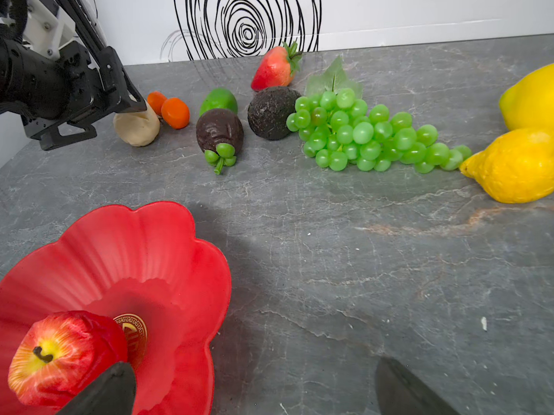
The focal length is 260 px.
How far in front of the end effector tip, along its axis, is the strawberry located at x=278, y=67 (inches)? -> Close to 14.6 inches.
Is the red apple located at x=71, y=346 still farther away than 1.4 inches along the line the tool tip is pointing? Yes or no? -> Yes
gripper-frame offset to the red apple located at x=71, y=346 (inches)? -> In the end effector's frame, the offset from the fingertips to the red apple located at x=71, y=346 is 5.0 inches to the left, 2.6 inches down and 2.6 inches forward.
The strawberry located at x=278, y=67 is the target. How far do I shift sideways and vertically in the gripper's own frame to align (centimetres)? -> It's 4.2 centimetres to the right and 11.1 centimetres up in the gripper's frame.
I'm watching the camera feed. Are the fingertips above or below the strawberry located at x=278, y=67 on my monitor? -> The fingertips appear below the strawberry located at x=278, y=67 in the picture.
